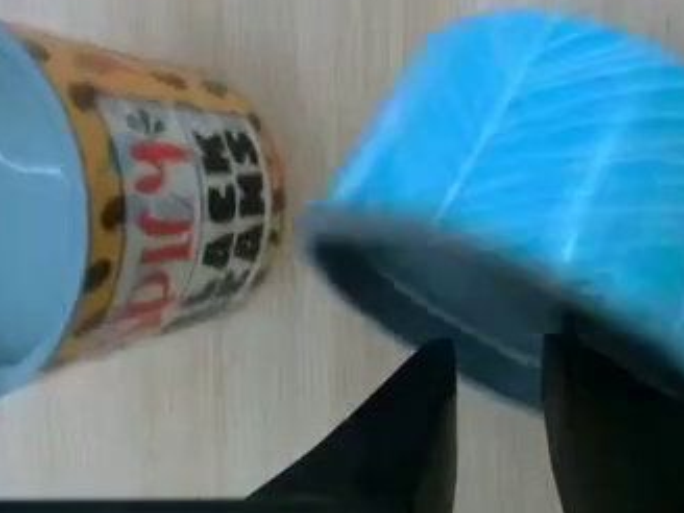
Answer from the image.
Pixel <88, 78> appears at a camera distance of 12 cm.
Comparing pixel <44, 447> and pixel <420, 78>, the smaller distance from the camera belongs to pixel <420, 78>.
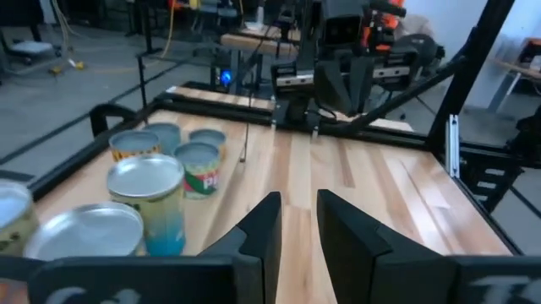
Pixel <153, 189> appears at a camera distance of 24 cm.
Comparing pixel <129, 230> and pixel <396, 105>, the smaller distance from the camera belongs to pixel <129, 230>.
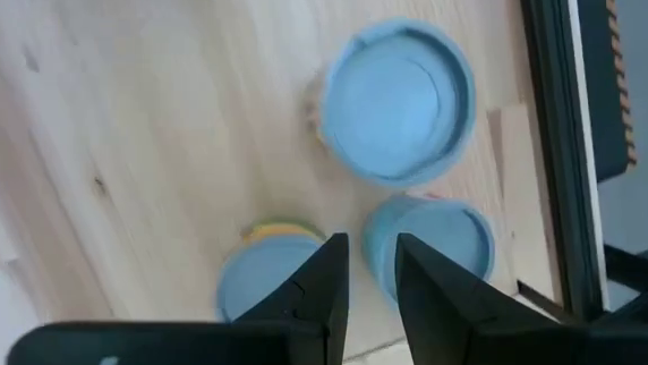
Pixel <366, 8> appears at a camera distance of 19 cm.
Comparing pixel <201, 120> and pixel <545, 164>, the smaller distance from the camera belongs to pixel <201, 120>.
